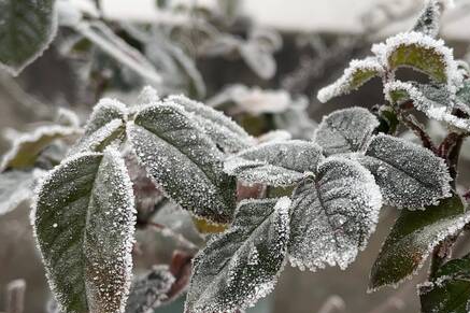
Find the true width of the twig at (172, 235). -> Around 0.1in
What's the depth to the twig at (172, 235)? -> Around 12.3in
